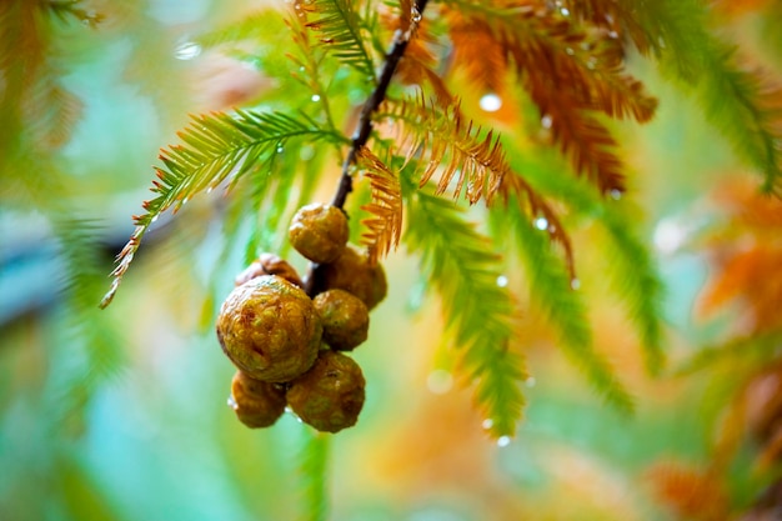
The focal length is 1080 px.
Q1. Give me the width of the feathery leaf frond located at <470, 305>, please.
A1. The feathery leaf frond located at <470, 305>: about 18 millimetres.

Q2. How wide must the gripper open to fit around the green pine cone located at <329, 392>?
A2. It's about 18 millimetres across.

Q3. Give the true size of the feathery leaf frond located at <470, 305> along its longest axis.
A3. I'd guess 70 millimetres.

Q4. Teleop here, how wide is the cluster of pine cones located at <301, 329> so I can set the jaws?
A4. About 33 millimetres, judging by the image.

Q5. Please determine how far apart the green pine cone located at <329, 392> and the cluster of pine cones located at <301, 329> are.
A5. Looks like 18 millimetres.

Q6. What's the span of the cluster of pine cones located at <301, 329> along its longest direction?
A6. 52 millimetres end to end.

